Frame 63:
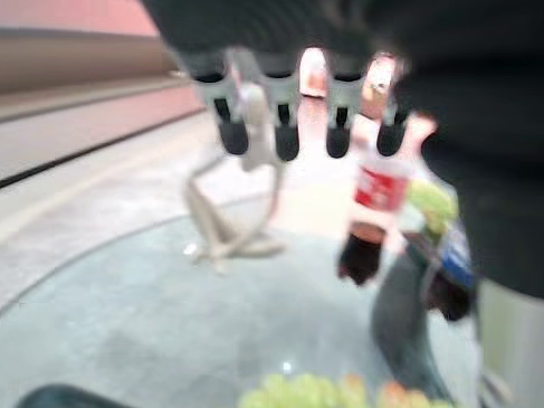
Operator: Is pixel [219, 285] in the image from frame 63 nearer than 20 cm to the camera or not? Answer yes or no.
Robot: no
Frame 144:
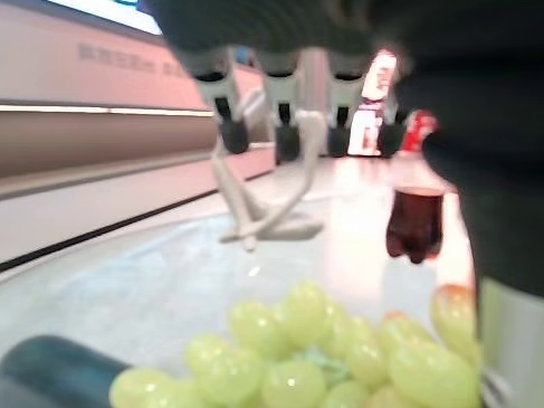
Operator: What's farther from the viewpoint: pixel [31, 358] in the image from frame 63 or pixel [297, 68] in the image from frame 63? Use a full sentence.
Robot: Ranking pixel [31, 358] in the image from frame 63 and pixel [297, 68] in the image from frame 63 by depth, the farther comes out as pixel [31, 358] in the image from frame 63.
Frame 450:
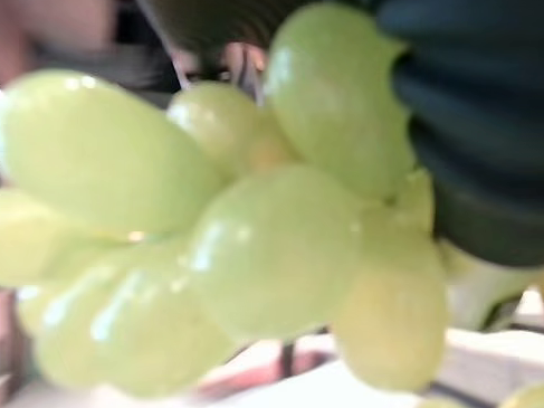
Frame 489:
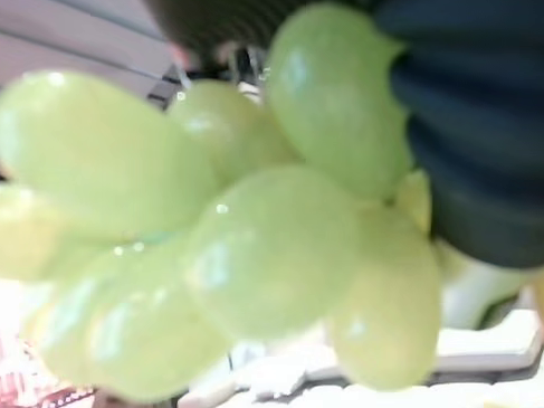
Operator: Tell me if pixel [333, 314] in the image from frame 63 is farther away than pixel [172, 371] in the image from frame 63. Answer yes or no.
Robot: yes
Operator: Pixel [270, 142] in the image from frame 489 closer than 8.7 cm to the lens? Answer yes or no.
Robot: yes
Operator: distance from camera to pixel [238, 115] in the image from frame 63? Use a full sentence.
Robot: Pixel [238, 115] in the image from frame 63 has a depth from the camera of 14.8 cm.
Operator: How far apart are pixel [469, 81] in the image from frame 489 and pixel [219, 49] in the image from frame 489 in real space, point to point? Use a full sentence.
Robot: The straight-line distance between pixel [469, 81] in the image from frame 489 and pixel [219, 49] in the image from frame 489 is 4.6 cm.
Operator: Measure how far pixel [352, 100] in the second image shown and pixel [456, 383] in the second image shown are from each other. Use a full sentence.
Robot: The distance separating pixel [352, 100] in the second image shown and pixel [456, 383] in the second image shown is roughly 11.8 cm.
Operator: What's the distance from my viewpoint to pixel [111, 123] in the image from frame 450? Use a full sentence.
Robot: Measured from the camera, pixel [111, 123] in the image from frame 450 is 5.4 cm away.
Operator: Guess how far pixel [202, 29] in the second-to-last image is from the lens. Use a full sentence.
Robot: The distance between the lens and pixel [202, 29] in the second-to-last image is 6.8 cm.
